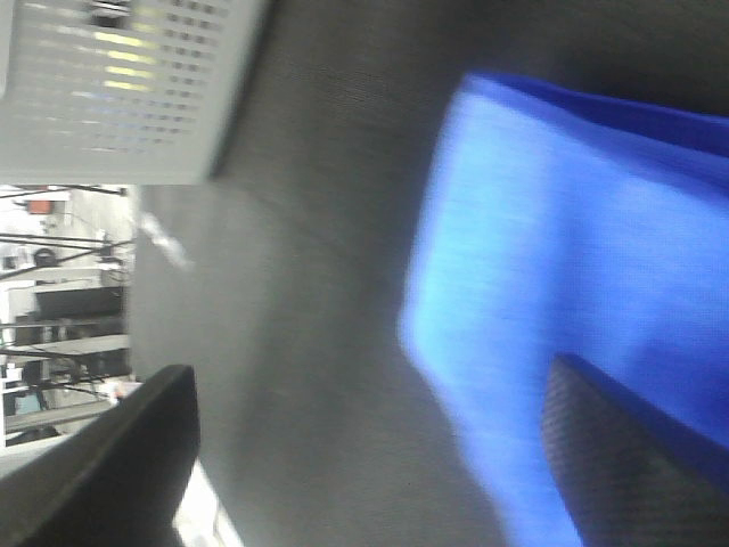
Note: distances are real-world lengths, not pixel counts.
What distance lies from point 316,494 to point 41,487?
0.277m

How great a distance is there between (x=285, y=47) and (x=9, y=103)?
6.04 inches

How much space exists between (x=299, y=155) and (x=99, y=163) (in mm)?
138

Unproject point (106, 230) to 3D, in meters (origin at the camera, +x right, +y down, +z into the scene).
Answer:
(-1.311, -0.118, 2.915)

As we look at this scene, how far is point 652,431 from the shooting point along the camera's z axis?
86mm

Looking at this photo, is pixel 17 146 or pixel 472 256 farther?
pixel 17 146

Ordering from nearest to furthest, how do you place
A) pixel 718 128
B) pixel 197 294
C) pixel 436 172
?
pixel 718 128 → pixel 436 172 → pixel 197 294

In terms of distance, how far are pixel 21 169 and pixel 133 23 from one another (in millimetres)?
113

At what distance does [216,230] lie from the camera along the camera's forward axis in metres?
0.421

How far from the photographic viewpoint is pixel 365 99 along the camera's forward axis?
280mm

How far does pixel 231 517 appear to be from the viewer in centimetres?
42.3

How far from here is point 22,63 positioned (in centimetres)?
30.5

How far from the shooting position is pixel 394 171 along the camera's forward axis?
0.265 metres

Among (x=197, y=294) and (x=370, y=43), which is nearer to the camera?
(x=370, y=43)

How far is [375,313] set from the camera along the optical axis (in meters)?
0.280

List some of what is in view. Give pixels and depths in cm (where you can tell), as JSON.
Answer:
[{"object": "basket", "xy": [127, 80], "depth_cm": 33.9}, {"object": "towel", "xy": [570, 228]}]

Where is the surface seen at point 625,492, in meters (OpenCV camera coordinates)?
(0.040, 0.037, 0.088)

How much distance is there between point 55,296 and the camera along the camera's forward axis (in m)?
2.682
